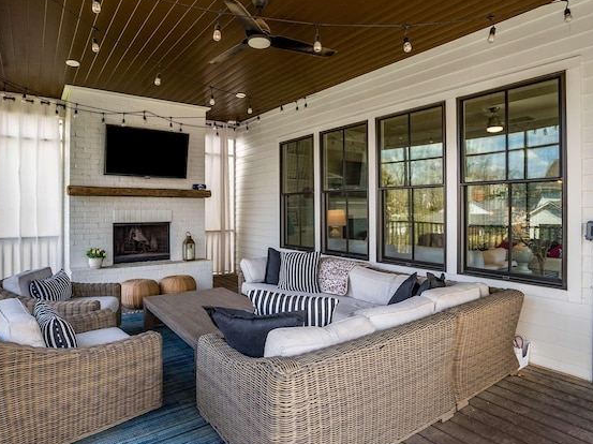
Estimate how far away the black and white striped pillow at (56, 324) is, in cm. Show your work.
Endpoints: (43, 301), (62, 348)
Physical size ≈ 32.3 cm
Size in pixels = √((62 − 43)² + (348 − 301)²) = 51 px
Focal length ≈ 370 px
Depth = focal length × physical size ÷ size in pixels = 370 × 32.3 ÷ 51 = 234.3 cm
